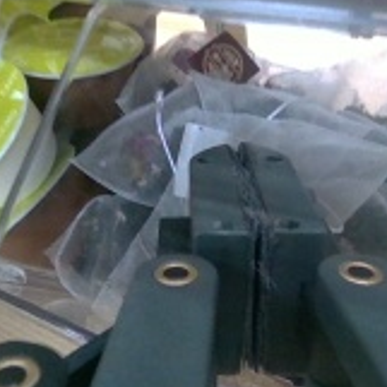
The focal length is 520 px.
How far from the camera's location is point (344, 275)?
68mm

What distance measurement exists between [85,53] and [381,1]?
4.40 inches

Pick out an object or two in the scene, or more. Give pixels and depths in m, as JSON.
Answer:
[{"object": "tea bags", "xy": [354, 159], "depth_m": 0.153}]

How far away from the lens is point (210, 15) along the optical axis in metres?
0.14

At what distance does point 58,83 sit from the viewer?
0.546ft

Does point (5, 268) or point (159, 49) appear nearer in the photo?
point (5, 268)

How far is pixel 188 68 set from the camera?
0.18 m

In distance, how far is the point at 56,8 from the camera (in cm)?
22.2

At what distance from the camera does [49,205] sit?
0.18 metres

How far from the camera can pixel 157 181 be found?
173mm

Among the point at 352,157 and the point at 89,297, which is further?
the point at 89,297

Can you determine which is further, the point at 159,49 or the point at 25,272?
the point at 159,49

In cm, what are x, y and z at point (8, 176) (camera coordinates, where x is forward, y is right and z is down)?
(16.4, -5.8, -0.5)

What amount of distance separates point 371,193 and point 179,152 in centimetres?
6.2

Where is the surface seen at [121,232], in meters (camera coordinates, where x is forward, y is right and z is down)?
(0.179, -0.024, 0.013)

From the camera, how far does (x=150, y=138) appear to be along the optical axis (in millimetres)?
176

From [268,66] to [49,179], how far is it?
88mm

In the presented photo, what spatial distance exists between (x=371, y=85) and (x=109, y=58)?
0.09 metres
